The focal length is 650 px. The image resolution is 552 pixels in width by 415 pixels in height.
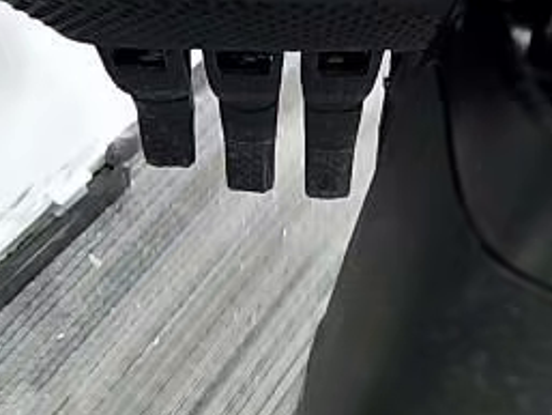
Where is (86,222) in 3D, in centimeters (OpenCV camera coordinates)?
(-16.0, 1.2, 56.4)

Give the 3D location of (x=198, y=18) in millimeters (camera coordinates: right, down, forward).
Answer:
(-9, -23, 78)

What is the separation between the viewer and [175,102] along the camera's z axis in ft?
0.45

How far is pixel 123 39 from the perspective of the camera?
8.4cm

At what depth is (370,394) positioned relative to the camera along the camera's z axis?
2.75 inches

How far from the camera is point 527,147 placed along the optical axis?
0.05 m

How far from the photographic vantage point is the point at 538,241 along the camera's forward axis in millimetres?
53

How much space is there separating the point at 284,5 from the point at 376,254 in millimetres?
28

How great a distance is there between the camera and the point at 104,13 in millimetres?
76

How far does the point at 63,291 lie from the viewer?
1.804 ft

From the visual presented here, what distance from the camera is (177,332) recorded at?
56.8cm

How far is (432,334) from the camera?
61mm

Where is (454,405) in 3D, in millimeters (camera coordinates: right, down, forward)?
(17, 19, 62)
